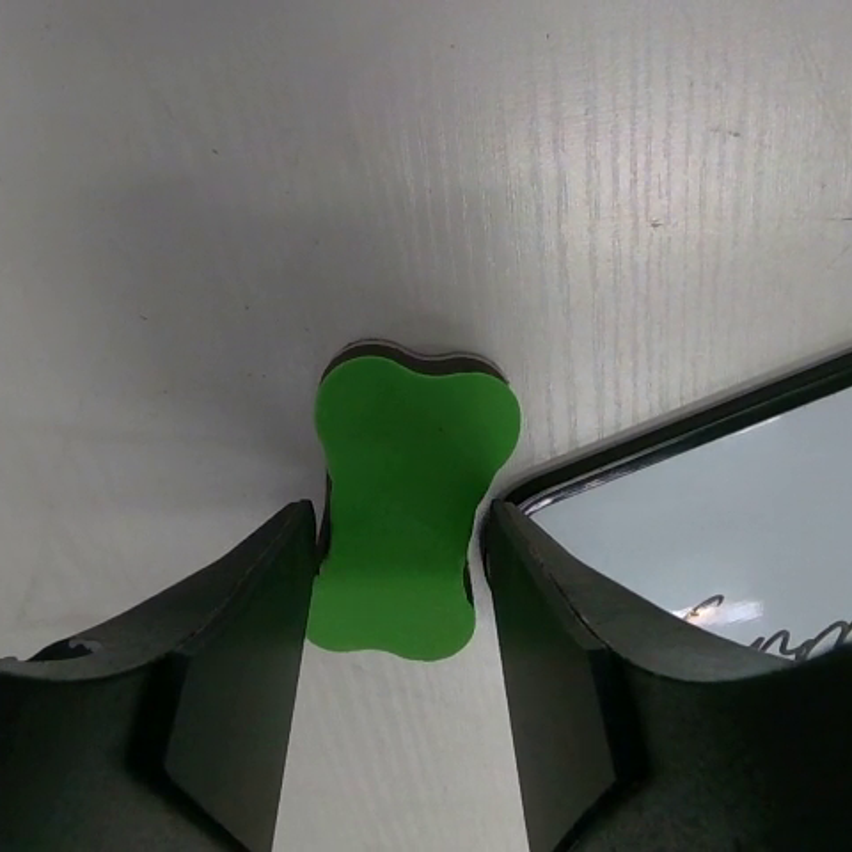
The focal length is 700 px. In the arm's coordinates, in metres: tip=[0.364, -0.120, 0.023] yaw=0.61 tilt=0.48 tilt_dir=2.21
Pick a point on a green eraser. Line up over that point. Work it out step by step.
Green eraser: pixel (416, 430)
Going straight down, the gripper lands at: (399, 517)
Gap right in the picture ≈ 0.004 m
Gap up in the picture ≈ 0.021 m
Picture right, in the arm's axes = (cos(yaw), sin(yaw)) = (cos(0.61), sin(0.61)) = (0.820, 0.573)
Picture up, in the arm's axes = (-sin(yaw), cos(yaw)) = (-0.573, 0.820)
Move = gap right × picture right + gap up × picture up = 0.004 × (0.820, 0.573) + 0.021 × (-0.573, 0.820) = (-0.009, 0.020) m
Target = tip + move = (0.364, -0.120) + (-0.009, 0.020) = (0.355, -0.100) m
Length of the move = √((-0.009)² + 0.020²) = 0.022 m
Lined up already (within 0.02 m)? 0.022 ≥ 0.02, so no
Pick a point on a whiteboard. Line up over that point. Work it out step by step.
Whiteboard: pixel (803, 533)
Going straight down, the gripper lands at: (399, 517)
Gap right in the picture ≈ 0.096 m
Gap up in the picture ≈ -0.012 m
Picture right, in the arm's axes = (cos(yaw), sin(yaw)) = (cos(0.61), sin(0.61)) = (0.820, 0.573)
Picture up, in the arm's axes = (-sin(yaw), cos(yaw)) = (-0.573, 0.820)
Move = gap right × picture right + gap up × picture up = 0.096 × (0.820, 0.573) + (-0.012) × (-0.573, 0.820) = (0.086, 0.045) m
Target = tip + move = (0.364, -0.120) + (0.086, 0.045) = (0.450, -0.075) m
Length of the move = √(0.086² + 0.045²) = 0.097 m
Lined up already (within 0.02 m)? 0.097 ≥ 0.02, so no
